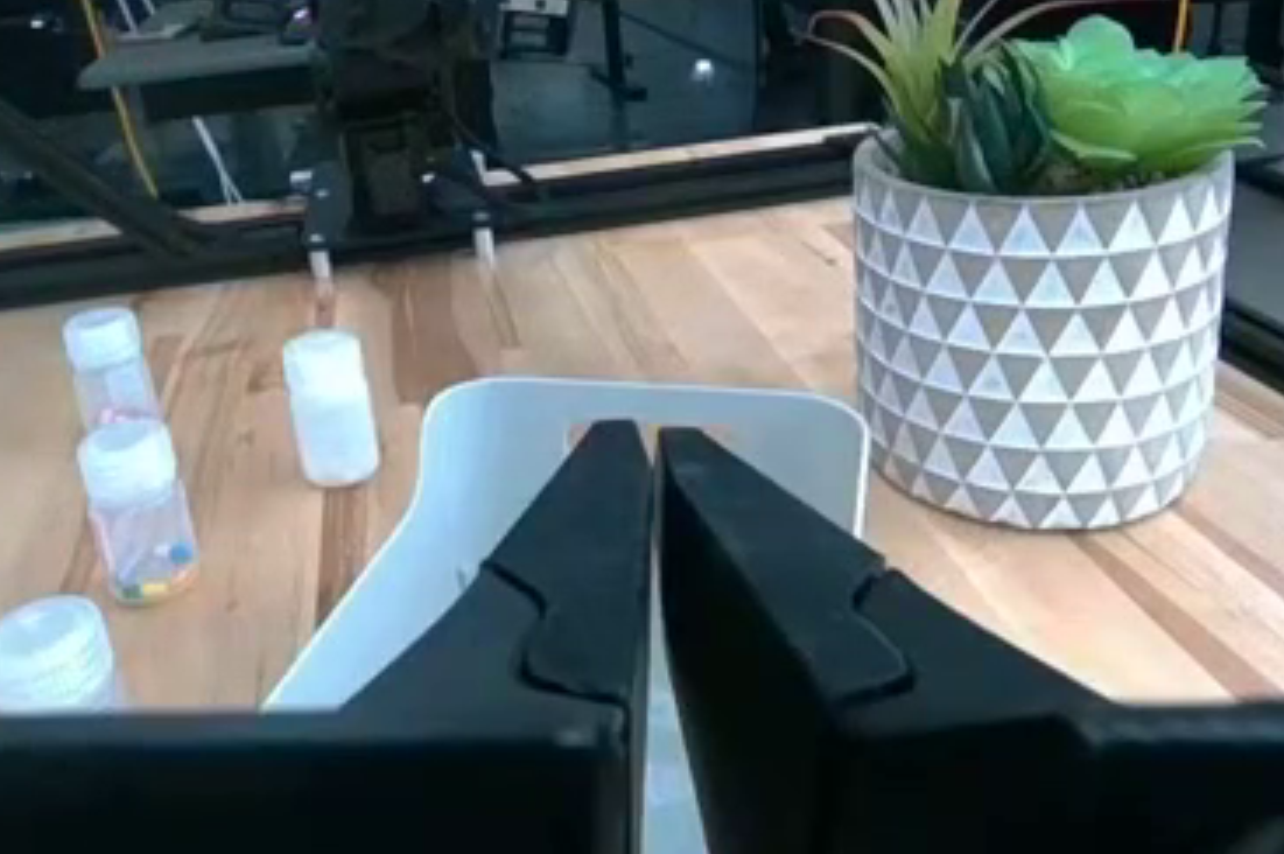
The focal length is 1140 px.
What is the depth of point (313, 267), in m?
0.74
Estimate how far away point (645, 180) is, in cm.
82.3
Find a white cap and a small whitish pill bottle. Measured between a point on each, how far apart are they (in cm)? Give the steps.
White cap: at (40, 652), depth ≈ 29.9 cm
Small whitish pill bottle: at (127, 460), depth ≈ 40.6 cm
Gap in the image plane ≈ 3.8 cm
Depth gap = 40.6 - 29.9 = 10.7 cm
Straight-line distance = √(gap in the image plane² + depth gap²) = √(3.8² + 10.7²) = 11.4 cm
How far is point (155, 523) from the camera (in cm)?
41.5
